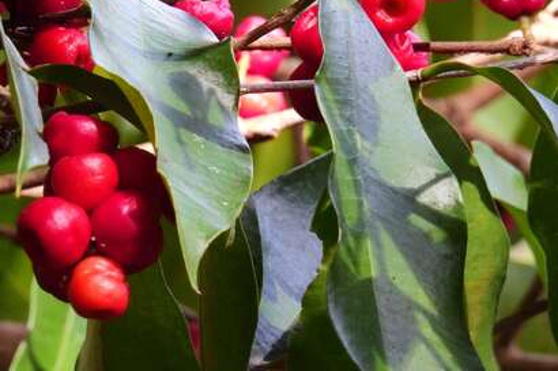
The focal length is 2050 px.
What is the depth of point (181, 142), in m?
0.389
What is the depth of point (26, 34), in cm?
43.8
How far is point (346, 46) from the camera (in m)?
0.421
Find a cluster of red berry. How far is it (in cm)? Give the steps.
Position in the image: (93, 216)
Edges: (90, 317), (95, 118)
Span in pixels = sqrt((95 - 90)^2 + (317 - 118)^2) = 199 px
Actual span ≈ 3.9 cm
Depth = focal length * actual span / span in pixels = 2050 * 3.9 / 199 = 40.2 cm
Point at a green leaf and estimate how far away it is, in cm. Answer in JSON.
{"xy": [177, 102], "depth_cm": 39.5}
